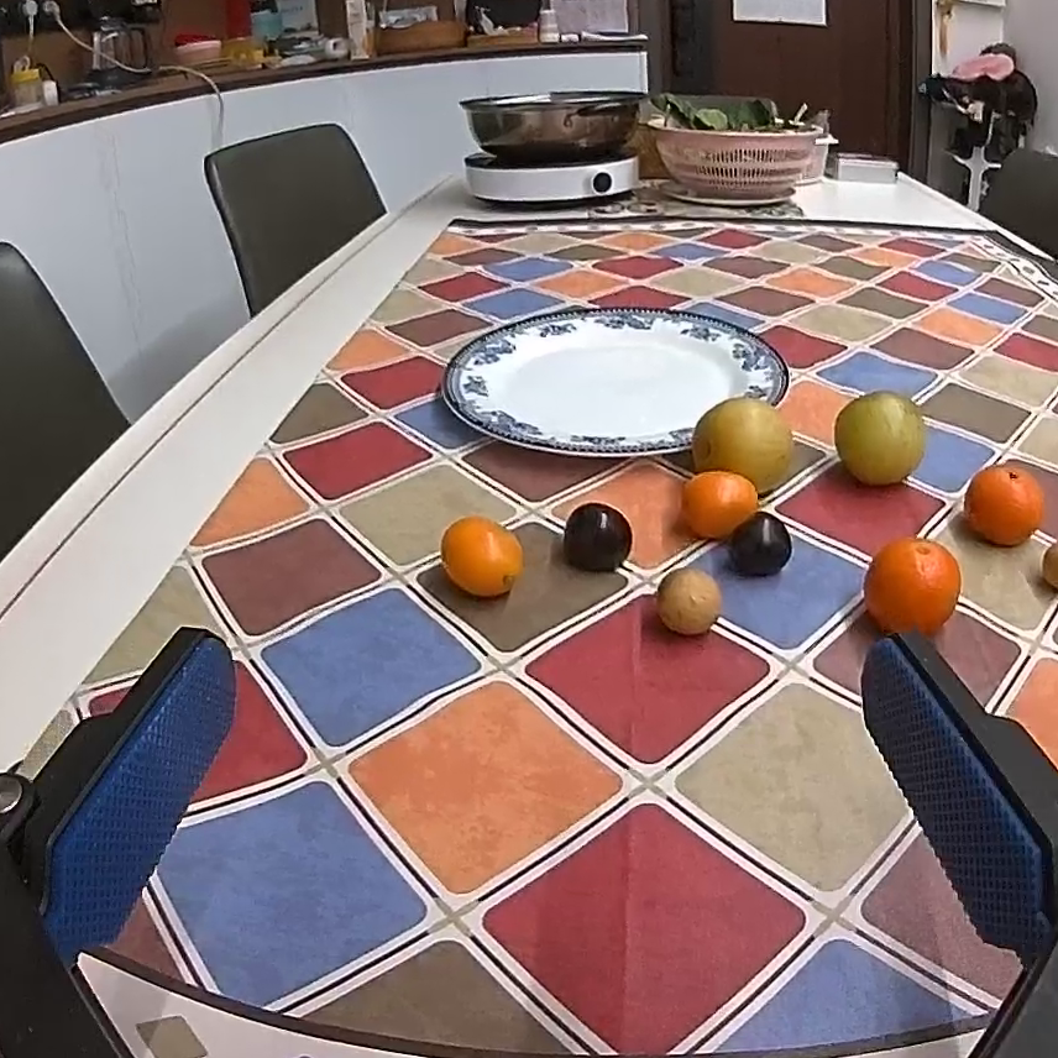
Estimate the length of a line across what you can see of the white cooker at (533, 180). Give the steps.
Physical size ≈ 24.1 cm
Edges: (463, 179), (638, 182)
Size in pixels = √((638 - 463)² + (182 - 179)²) = 175 px
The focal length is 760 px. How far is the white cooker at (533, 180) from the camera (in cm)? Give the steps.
Distance = focal length × physical size / size in pixels = 760 × 24.1 / 175 = 104.7 cm
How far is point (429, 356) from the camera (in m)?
0.559
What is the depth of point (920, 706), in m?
0.088
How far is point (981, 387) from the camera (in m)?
0.466
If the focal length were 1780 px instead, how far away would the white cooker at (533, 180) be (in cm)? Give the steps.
Distance = focal length × physical size / size in pixels = 1780 × 24.1 / 175 = 245.1 cm
